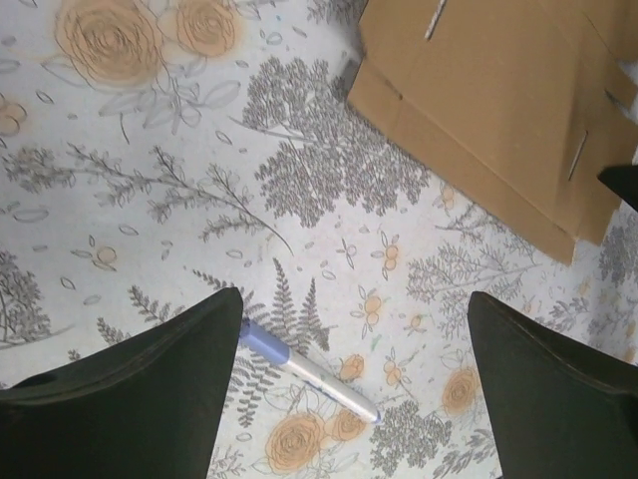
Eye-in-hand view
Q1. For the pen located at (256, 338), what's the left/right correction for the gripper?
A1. For the pen located at (256, 338): 5.5 centimeters left.

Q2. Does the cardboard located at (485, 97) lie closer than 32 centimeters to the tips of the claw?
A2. yes

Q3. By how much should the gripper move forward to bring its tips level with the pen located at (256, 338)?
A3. Around 2.7 centimeters forward.

